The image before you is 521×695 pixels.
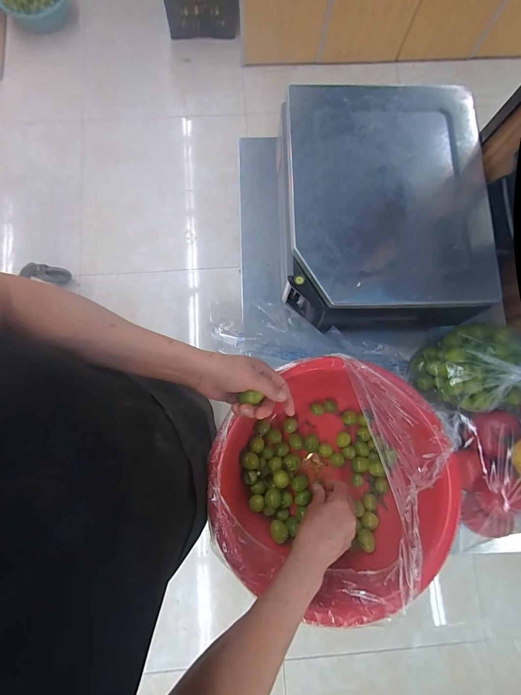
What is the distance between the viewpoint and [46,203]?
4.835 ft

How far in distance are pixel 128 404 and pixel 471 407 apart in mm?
509

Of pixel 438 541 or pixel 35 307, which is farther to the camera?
pixel 438 541

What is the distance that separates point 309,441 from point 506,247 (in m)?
0.469

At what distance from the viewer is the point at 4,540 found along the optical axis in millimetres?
165

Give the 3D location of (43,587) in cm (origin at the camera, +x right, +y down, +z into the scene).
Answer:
(-11.9, 13.2, 17.2)

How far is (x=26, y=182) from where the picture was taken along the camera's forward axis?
58.46 inches

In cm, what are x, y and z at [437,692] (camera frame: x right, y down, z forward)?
(65.1, 127.0, 115.1)

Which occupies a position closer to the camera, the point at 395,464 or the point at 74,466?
the point at 74,466

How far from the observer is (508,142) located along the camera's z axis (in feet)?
1.936

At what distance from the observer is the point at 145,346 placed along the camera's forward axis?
0.371m

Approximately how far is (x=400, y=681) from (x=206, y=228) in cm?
198.1

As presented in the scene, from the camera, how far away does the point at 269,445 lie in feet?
1.740

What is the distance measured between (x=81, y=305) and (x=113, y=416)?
0.528 feet

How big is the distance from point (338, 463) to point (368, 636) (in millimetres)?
1186

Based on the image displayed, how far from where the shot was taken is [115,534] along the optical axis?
0.716 feet

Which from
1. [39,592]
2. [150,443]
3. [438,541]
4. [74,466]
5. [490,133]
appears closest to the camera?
[39,592]

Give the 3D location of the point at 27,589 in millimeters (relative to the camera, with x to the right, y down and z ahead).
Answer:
(-123, 128, 165)

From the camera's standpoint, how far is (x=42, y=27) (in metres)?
1.623

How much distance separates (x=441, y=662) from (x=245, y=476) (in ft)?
4.507

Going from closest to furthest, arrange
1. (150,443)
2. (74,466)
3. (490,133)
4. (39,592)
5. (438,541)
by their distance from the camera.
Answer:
1. (39,592)
2. (74,466)
3. (150,443)
4. (438,541)
5. (490,133)

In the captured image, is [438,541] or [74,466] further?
[438,541]

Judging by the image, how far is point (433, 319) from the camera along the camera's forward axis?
51.4 cm
